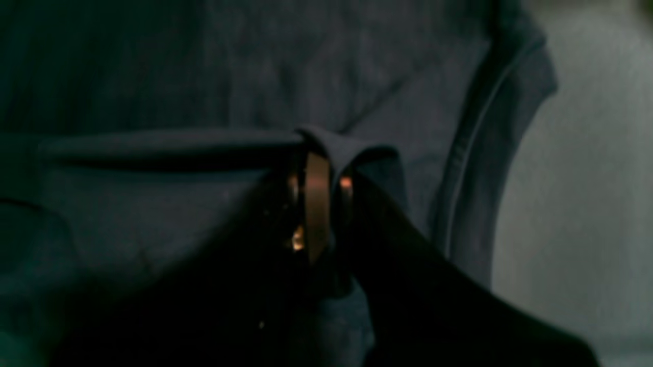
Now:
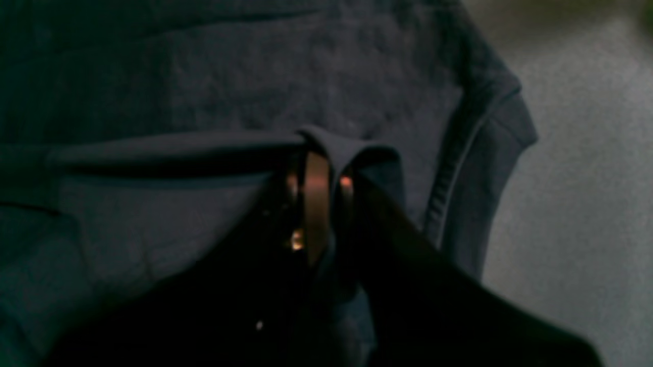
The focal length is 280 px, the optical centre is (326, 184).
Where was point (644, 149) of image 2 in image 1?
[647, 113]
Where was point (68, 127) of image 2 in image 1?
[99, 67]
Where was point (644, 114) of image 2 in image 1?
[650, 81]
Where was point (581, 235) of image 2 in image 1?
[585, 187]
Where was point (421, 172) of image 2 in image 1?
[446, 121]
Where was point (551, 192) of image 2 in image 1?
[562, 148]
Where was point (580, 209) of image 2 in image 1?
[586, 164]
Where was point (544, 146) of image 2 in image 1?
[558, 105]
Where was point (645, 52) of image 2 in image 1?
out of view
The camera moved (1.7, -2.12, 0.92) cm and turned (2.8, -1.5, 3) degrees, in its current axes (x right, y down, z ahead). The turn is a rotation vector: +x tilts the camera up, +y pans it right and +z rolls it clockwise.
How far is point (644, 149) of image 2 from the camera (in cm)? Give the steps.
Same point in image 1: (647, 113)
Lens distortion: too large to triangulate
Estimated depth ≈ 12.2 cm
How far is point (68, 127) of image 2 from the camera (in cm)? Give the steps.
Same point in image 1: (99, 67)
Lens distortion: small
With the camera's turn undone = (99, 67) rotated by (-2.8, 1.5, -3) degrees = (110, 96)
Disparity in x = 110 - 68 = 42 px
Pixels from centre = 110 - 326 = -216 px
Depth = (focal length · move right - pixels from centre · move ahead) / disparity = (280 · 1.7 - (-216) · 0.92) / 42 = (476 - (-198.72)) / 42 = 674.72 / 42 = 16.1 cm
